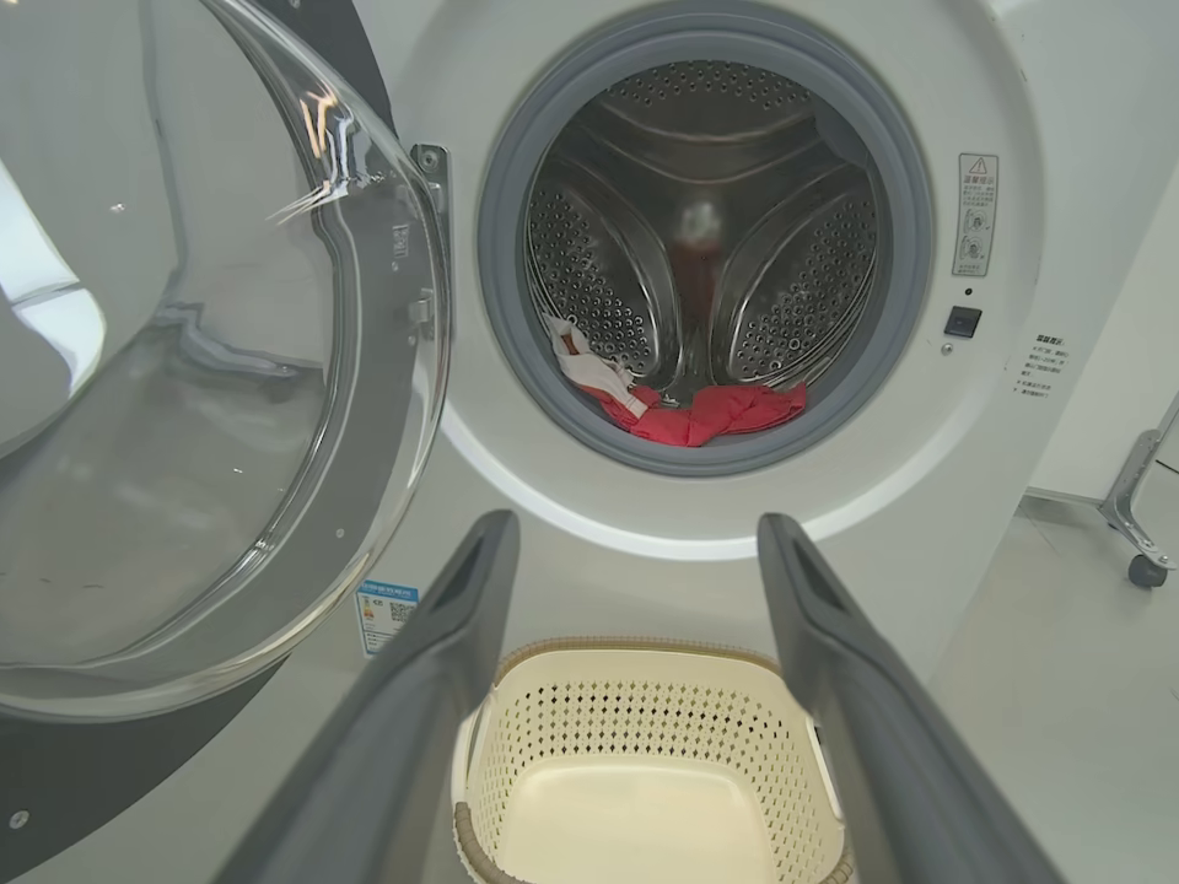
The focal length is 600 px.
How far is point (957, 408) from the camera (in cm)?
42.8
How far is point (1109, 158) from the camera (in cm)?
33.4
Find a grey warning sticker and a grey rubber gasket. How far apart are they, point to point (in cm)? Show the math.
Grey warning sticker: at (978, 163), depth ~ 35.9 cm
Grey rubber gasket: at (678, 32), depth ~ 32.7 cm
Offset across the image ~ 19.4 cm
Depth offset = 35.9 - 32.7 = 3.2 cm
Straight-line distance = sqrt(offset across the image**2 + depth offset**2) = sqrt(19.4**2 + 3.2**2) = 19.7 cm
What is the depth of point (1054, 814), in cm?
62.9
